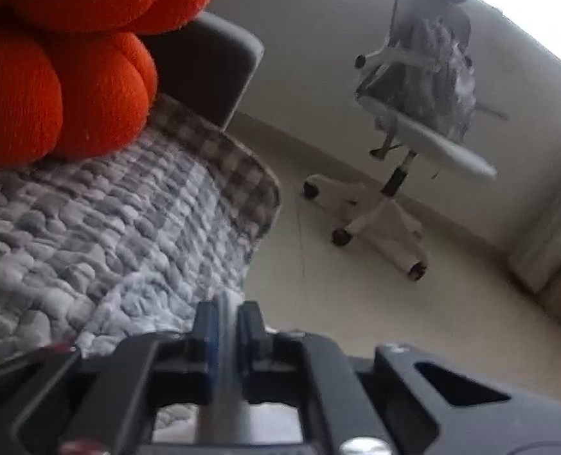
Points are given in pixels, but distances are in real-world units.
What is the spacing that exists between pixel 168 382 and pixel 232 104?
1.727 ft

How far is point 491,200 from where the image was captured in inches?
91.73

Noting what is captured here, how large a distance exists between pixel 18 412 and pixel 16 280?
18.6 centimetres

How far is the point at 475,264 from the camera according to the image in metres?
2.228

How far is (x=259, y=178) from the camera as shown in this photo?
605 millimetres

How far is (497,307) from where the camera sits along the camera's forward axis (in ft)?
6.234

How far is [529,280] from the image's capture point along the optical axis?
2.234 metres

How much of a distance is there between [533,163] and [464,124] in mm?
912

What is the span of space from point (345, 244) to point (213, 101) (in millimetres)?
1100

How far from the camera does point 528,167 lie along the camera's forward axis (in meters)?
2.257

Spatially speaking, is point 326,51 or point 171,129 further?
point 326,51

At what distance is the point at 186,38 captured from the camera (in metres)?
0.543

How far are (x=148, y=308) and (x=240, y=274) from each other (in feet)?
0.808

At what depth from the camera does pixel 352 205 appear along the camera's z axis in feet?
6.073

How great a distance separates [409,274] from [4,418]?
1710 mm

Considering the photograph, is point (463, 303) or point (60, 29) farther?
point (463, 303)

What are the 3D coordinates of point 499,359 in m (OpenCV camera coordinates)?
(0.762, 0.455, 1.494)

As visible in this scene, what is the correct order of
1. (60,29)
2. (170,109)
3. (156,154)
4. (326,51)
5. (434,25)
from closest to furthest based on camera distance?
(60,29)
(156,154)
(170,109)
(434,25)
(326,51)

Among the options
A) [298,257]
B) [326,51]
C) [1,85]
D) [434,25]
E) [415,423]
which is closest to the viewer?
[415,423]

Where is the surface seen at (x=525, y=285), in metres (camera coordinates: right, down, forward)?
(1.291, 0.316, 2.273)

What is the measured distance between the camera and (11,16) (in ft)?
0.957

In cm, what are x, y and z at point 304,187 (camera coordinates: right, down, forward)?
(9.5, -15.3, 185.7)
